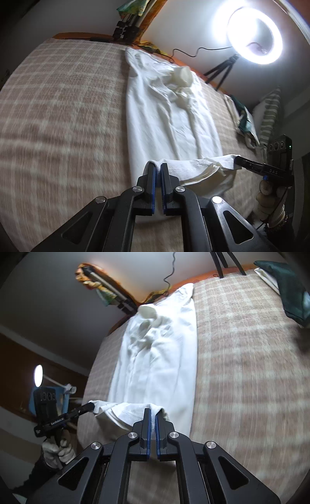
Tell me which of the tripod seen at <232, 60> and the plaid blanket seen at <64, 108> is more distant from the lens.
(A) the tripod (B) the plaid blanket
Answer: A
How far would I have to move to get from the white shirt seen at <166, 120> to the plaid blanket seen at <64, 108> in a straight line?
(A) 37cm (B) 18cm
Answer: B
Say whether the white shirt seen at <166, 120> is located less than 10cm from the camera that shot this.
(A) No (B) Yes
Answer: A
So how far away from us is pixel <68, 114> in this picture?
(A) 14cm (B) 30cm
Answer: A
